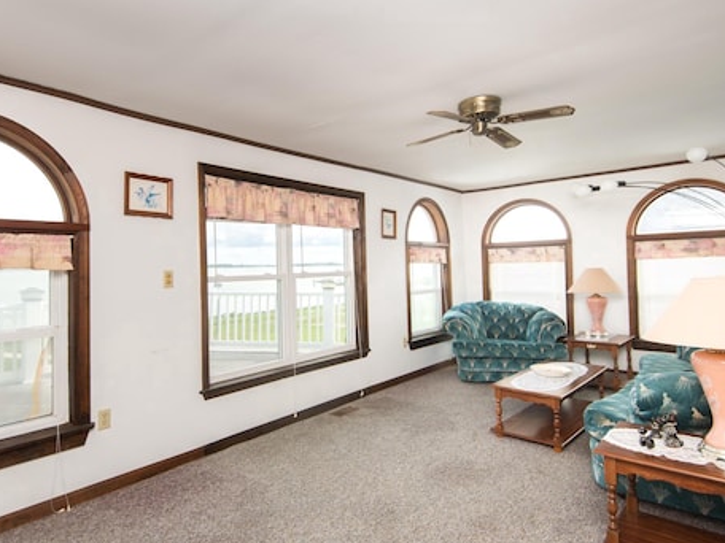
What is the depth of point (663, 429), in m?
2.157
